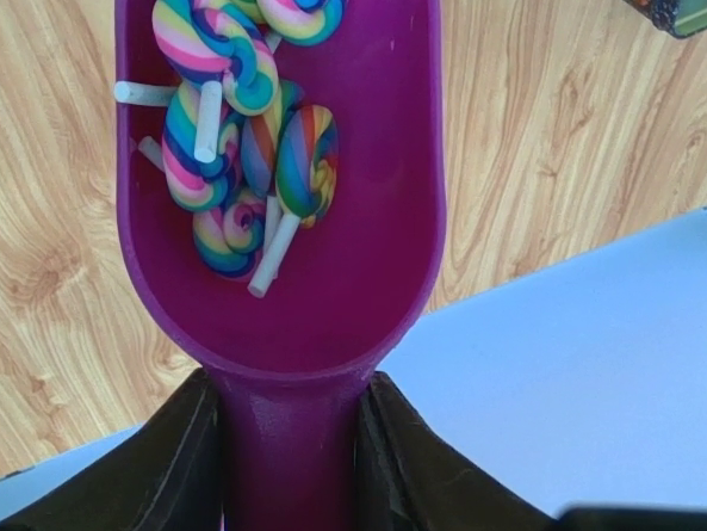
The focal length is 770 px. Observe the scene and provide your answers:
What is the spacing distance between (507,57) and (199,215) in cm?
32.9

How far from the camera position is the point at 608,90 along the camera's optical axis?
47.6 cm

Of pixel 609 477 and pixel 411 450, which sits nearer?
pixel 411 450

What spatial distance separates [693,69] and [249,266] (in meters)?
0.46

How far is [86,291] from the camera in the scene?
1.287 ft

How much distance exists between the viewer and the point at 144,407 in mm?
489

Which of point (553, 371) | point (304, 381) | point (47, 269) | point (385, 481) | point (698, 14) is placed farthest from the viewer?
point (553, 371)

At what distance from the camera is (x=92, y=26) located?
0.29 metres

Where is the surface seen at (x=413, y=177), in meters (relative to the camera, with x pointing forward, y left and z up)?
(0.122, -0.009, 0.014)

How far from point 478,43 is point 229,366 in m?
0.33

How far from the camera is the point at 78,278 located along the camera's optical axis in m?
0.38

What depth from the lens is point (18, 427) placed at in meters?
0.45

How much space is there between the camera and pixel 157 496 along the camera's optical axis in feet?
0.26

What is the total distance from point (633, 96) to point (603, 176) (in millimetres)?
67

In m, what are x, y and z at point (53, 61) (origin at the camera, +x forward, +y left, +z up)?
(0.297, 0.119, 0.081)

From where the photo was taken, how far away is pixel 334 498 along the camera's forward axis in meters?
0.12

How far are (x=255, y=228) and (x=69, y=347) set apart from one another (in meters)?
0.33

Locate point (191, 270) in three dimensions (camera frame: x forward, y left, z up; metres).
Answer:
(0.119, 0.026, -0.001)

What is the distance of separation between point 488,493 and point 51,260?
0.33 metres

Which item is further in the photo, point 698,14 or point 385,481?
point 698,14

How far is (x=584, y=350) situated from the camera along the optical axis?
0.64 m

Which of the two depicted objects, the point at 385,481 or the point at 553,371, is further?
the point at 553,371

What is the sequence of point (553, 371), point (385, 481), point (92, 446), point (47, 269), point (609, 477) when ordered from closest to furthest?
point (385, 481), point (47, 269), point (92, 446), point (609, 477), point (553, 371)
